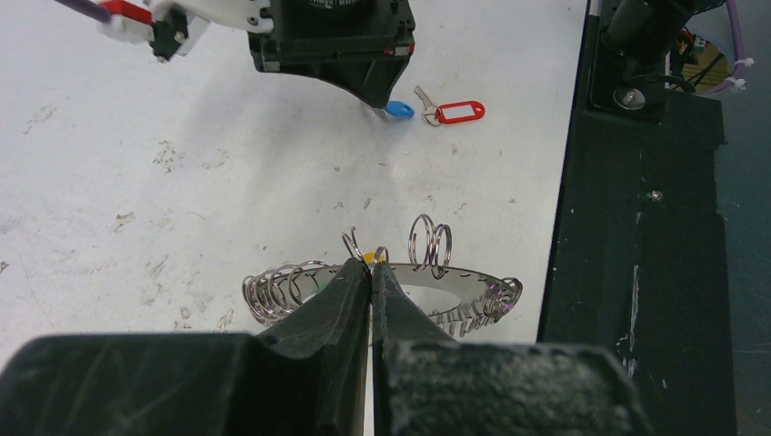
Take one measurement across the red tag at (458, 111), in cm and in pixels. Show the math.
True size: about 4.9 cm
Endpoints: (436, 115), (485, 108)
Size in pixels = sqrt((485 - 436)^2 + (115 - 108)^2) = 49 px
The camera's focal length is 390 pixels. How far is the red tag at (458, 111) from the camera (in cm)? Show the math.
Depth = focal length * true size / size in pixels = 390 * 4.9 / 49 = 39.0 cm
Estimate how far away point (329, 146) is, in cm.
36.6
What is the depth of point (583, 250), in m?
0.320
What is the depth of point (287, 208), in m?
0.338
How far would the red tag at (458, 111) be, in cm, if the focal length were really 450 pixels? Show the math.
Depth = focal length * true size / size in pixels = 450 * 4.9 / 49 = 45.0 cm
